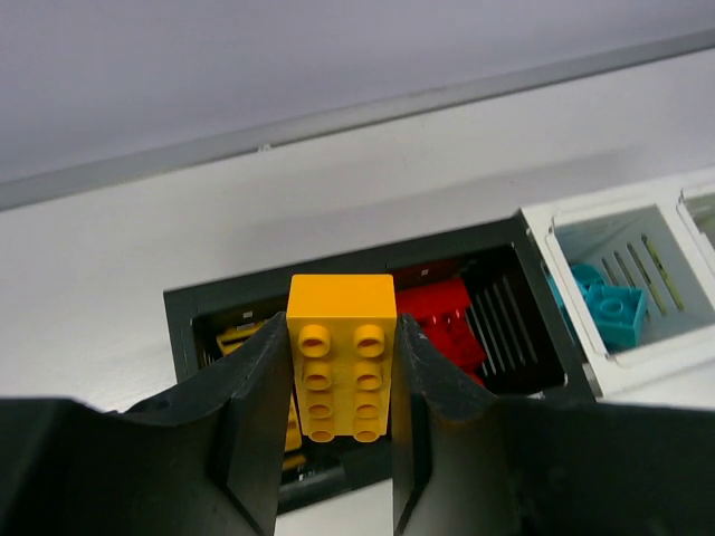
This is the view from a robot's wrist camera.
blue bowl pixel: blue bowl not found
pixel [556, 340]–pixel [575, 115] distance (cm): 32.1
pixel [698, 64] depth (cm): 48.9
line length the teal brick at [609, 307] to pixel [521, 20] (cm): 28.0
